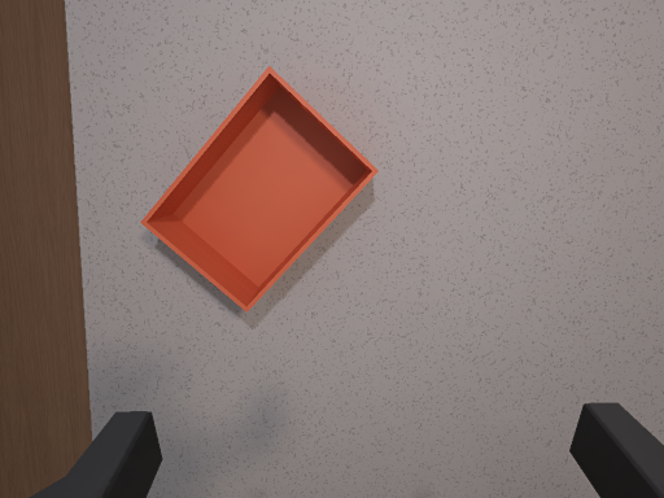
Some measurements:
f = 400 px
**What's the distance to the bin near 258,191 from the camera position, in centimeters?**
44.3 centimeters

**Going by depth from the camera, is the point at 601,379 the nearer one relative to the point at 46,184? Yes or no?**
yes

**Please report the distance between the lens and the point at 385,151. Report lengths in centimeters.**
43.5 centimeters

